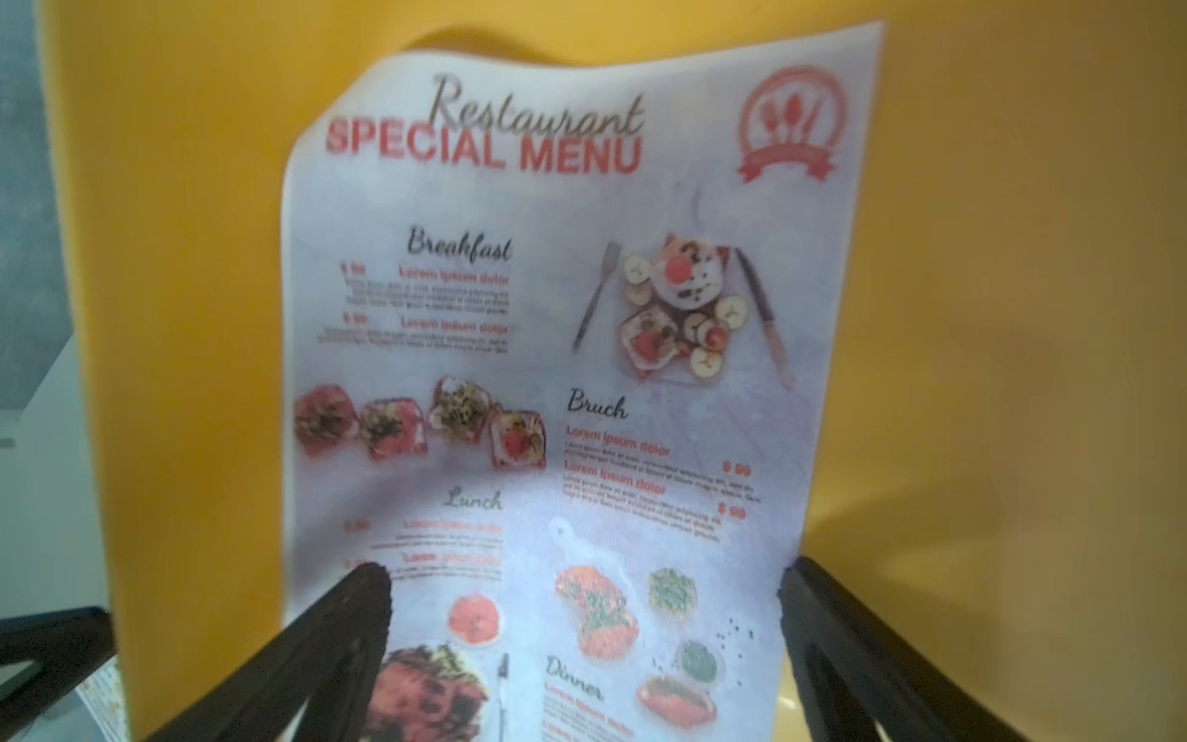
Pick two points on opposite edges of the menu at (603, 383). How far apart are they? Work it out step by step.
Actual size ~ 14.2 cm
Endpoints: (285, 383), (825, 383)
Size in pixels = 825 - 285 = 540 px
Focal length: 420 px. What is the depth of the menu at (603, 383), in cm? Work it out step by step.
Distance = focal length * actual size / size in pixels = 420 * 14.2 / 540 = 11.0 cm
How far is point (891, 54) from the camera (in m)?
0.080
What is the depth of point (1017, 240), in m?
0.075
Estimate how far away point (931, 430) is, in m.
0.084
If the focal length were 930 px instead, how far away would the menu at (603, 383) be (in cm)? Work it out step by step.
Distance = focal length * actual size / size in pixels = 930 * 14.2 / 540 = 24.5 cm
